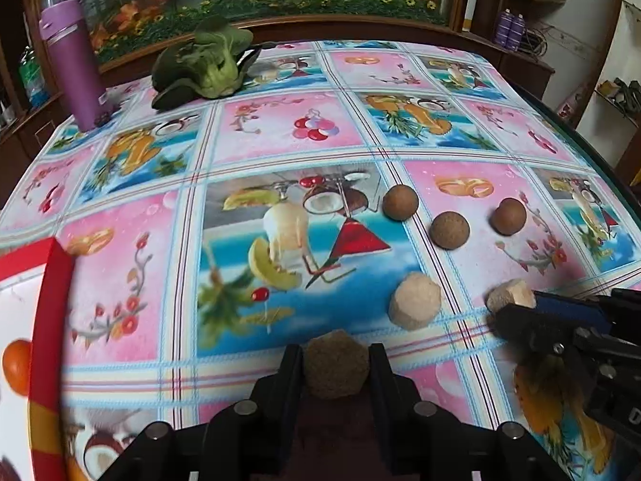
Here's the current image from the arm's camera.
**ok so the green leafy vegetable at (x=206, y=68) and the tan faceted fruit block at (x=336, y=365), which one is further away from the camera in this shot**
green leafy vegetable

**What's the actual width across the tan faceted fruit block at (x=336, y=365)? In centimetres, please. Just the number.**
2.5

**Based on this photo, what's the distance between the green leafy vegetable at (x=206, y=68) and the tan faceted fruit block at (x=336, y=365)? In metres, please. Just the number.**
0.311

